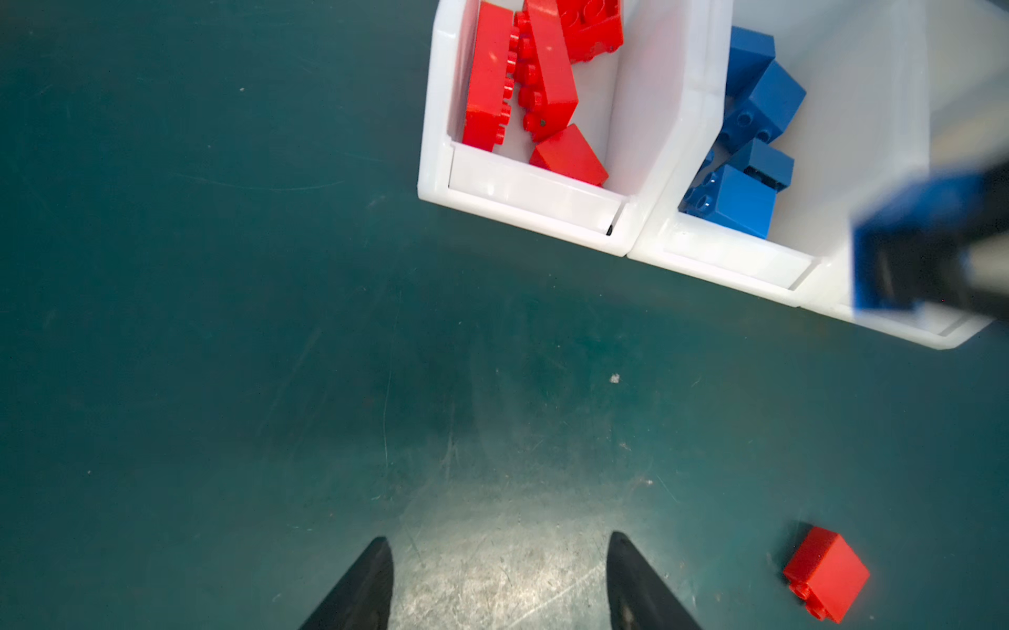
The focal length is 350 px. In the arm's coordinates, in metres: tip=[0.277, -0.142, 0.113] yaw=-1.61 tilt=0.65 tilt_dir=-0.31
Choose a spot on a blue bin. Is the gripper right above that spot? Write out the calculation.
Blue bin: at (737, 262)
Going straight down, the gripper lands at: (464, 455)
Offset right in the image ≈ 0.152 m
Offset up in the image ≈ 0.100 m
Image right, in the arm's axes = (cos(yaw), sin(yaw)) = (cos(-1.61), sin(-1.61)) = (-0.039, -0.999)
Image up, in the arm's axes = (-sin(yaw), cos(yaw)) = (0.999, -0.039)
Move = offset right × image right + offset up × image up = 0.152 × (-0.039, -0.999) + 0.100 × (0.999, -0.039) = (0.094, -0.156) m
Target = tip + move = (0.277, -0.142) + (0.094, -0.156) = (0.371, -0.298) m
Distance to move = √(0.094² + (-0.156)²) = 0.182 m
Lined up (within 0.02 m)? 0.182 ≥ 0.02, so no
